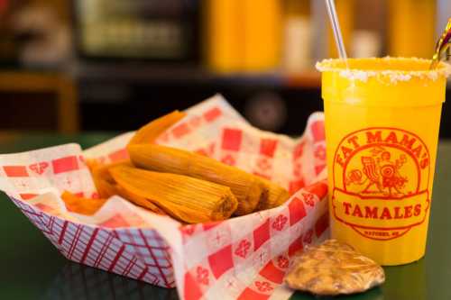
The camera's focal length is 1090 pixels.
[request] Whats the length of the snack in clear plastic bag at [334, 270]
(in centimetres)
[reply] Approx. 6.2 cm.
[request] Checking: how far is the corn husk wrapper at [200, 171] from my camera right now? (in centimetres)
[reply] Approx. 84.1 cm.
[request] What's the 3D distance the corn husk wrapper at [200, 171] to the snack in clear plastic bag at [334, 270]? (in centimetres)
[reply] Approx. 16.1 cm.
